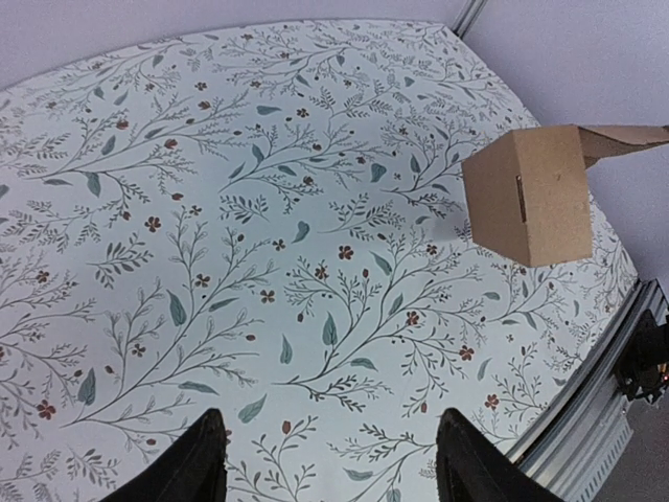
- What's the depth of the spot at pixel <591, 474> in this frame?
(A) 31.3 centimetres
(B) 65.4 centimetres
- (A)
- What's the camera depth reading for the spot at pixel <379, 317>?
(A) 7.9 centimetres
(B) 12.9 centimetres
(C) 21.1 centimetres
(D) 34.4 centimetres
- (D)
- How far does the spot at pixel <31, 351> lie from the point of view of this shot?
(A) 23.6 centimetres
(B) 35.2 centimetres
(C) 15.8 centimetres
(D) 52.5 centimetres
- (A)
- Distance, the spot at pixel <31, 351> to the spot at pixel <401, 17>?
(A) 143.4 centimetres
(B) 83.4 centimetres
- (B)
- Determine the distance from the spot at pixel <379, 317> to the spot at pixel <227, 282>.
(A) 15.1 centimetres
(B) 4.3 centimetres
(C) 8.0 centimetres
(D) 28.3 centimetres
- (A)
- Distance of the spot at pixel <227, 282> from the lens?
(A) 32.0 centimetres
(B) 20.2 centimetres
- (A)
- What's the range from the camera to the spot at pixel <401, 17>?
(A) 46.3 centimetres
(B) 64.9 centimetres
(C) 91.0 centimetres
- (B)
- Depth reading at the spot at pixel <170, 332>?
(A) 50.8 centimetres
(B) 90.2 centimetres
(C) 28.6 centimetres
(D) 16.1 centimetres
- (C)
